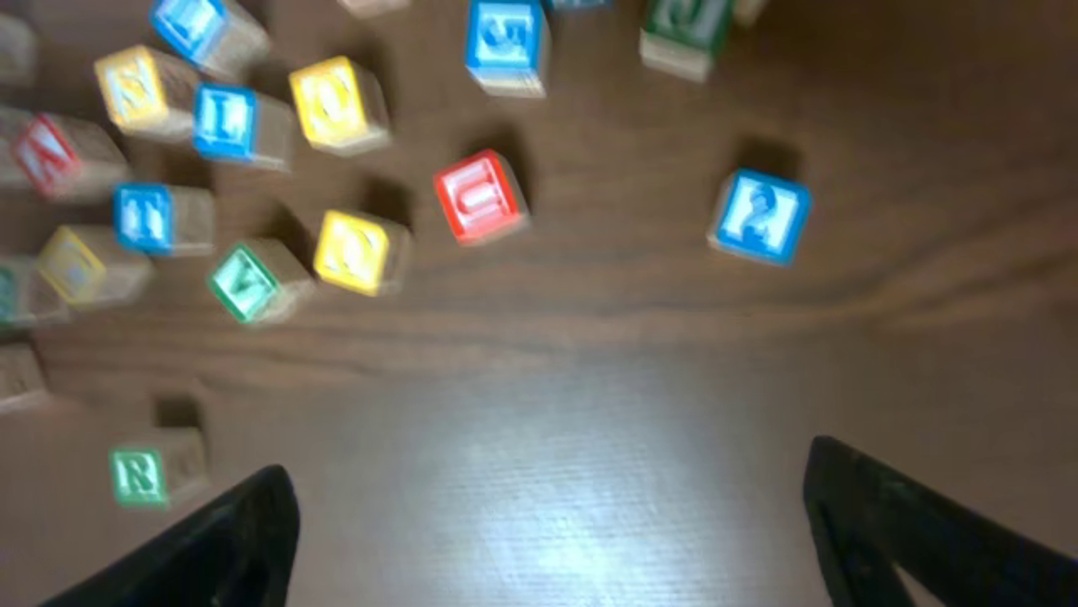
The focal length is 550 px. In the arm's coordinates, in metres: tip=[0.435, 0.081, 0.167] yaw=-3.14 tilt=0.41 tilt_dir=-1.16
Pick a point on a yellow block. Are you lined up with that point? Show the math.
Yellow block: pixel (354, 241)
Going straight down, the gripper lands at: (596, 355)
Error right in the image ≈ -0.108 m
Error up in the image ≈ 0.053 m
Image right, in the arm's axes = (cos(yaw), sin(yaw)) = (cos(-3.14), sin(-3.14)) = (-1.000, -0.002)
Image up, in the arm's axes = (-sin(yaw), cos(yaw)) = (0.002, -1.000)
Move = error right · image right + error up · image up = -0.108 · (-1.000, -0.002) + 0.053 · (0.002, -1.000) = (0.108, -0.053) m
Target = tip + move = (0.435, 0.081) + (0.108, -0.053) = (0.543, 0.028) m
Length of the move = √(0.108² + (-0.053)²) = 0.120 m
Lined up (within 0.02 m)? 0.120 ≥ 0.02, so no
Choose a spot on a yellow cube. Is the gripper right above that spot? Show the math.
Yellow cube: pixel (334, 86)
Going straight down, the gripper lands at: (596, 355)
Error right in the image ≈ -0.115 m
Error up in the image ≈ 0.121 m
Image right, in the arm's axes = (cos(yaw), sin(yaw)) = (cos(-3.14), sin(-3.14)) = (-1.000, -0.002)
Image up, in the arm's axes = (-sin(yaw), cos(yaw)) = (0.002, -1.000)
Move = error right · image right + error up · image up = -0.115 · (-1.000, -0.002) + 0.121 · (0.002, -1.000) = (0.115, -0.121) m
Target = tip + move = (0.435, 0.081) + (0.115, -0.121) = (0.550, -0.040) m
Length of the move = √(0.115² + (-0.121)²) = 0.167 m
Lined up (within 0.02 m)? 0.167 ≥ 0.02, so no
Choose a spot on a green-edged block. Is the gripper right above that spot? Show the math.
Green-edged block: pixel (245, 285)
Going straight down, the gripper lands at: (596, 355)
Error right in the image ≈ -0.165 m
Error up in the image ≈ 0.032 m
Image right, in the arm's axes = (cos(yaw), sin(yaw)) = (cos(-3.14), sin(-3.14)) = (-1.000, -0.002)
Image up, in the arm's axes = (-sin(yaw), cos(yaw)) = (0.002, -1.000)
Move = error right · image right + error up · image up = -0.165 · (-1.000, -0.002) + 0.032 · (0.002, -1.000) = (0.165, -0.032) m
Target = tip + move = (0.435, 0.081) + (0.165, -0.032) = (0.600, 0.049) m
Length of the move = √(0.165² + (-0.032)²) = 0.168 m
Lined up (within 0.02 m)? 0.168 ≥ 0.02, so no
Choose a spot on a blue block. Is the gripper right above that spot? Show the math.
Blue block: pixel (768, 203)
Going straight down, the gripper lands at: (596, 355)
Error right in the image ≈ 0.069 m
Error up in the image ≈ 0.068 m
Image right, in the arm's axes = (cos(yaw), sin(yaw)) = (cos(-3.14), sin(-3.14)) = (-1.000, -0.002)
Image up, in the arm's axes = (-sin(yaw), cos(yaw)) = (0.002, -1.000)
Move = error right · image right + error up · image up = 0.069 · (-1.000, -0.002) + 0.068 · (0.002, -1.000) = (-0.069, -0.068) m
Target = tip + move = (0.435, 0.081) + (-0.069, -0.068) = (0.366, 0.013) m
Length of the move = √((-0.069)² + (-0.068)²) = 0.097 m
Lined up (within 0.02 m)? 0.097 ≥ 0.02, so no
